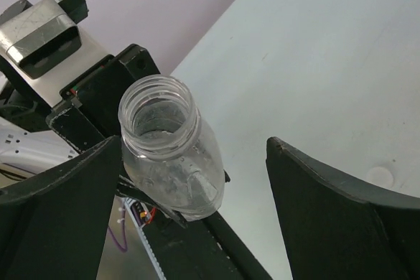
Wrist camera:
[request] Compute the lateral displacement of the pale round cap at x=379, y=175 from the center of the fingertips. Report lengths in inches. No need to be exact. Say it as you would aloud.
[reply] Right: eleven inches
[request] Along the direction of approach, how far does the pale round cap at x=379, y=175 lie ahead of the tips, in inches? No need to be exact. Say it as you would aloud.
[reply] Four inches
